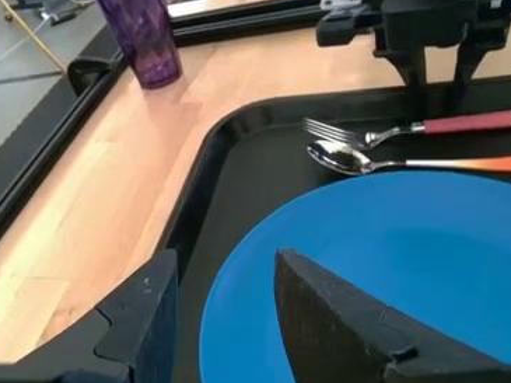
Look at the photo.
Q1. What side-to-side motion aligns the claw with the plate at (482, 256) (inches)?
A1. right by 6.8 in

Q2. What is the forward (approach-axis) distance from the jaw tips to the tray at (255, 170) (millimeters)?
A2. 306 mm

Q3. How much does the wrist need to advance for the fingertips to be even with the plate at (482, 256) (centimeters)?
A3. 15.6 cm

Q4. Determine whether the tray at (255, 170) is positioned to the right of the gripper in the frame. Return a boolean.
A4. true

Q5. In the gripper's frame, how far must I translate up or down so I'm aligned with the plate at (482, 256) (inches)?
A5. down by 3.0 in

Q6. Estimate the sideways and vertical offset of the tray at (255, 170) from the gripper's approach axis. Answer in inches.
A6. right by 2.0 in, down by 2.5 in

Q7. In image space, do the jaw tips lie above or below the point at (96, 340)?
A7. above

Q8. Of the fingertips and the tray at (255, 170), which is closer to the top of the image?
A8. the tray at (255, 170)

